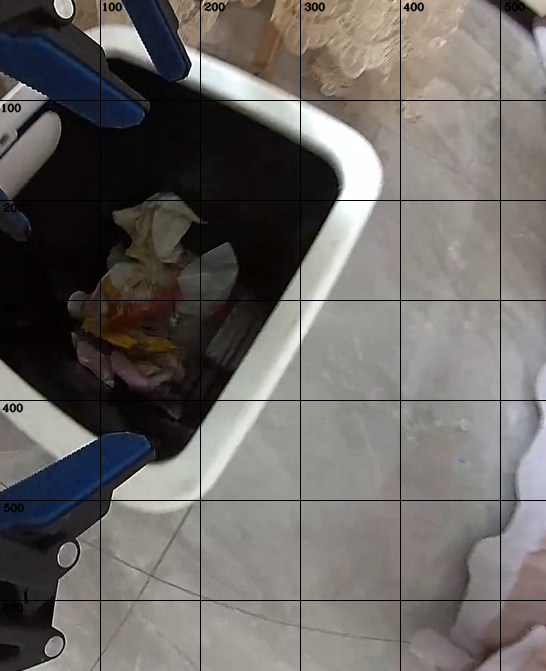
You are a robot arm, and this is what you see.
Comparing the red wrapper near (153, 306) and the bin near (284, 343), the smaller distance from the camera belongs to the bin.
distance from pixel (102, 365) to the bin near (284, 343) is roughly 25.7 centimeters
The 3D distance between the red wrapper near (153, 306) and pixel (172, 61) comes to 26.0 centimeters.
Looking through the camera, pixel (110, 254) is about 38.1 centimeters away.
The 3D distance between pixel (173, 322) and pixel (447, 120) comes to 61.8 centimeters.
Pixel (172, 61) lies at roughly 13.2 centimeters from the camera.
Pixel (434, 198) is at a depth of 54.1 centimeters.
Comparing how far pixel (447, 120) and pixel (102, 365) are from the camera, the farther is pixel (447, 120).
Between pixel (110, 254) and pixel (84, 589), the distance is 42.0 centimeters.
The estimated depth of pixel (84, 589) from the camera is 36.0 centimeters.
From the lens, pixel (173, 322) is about 37.6 centimeters away.
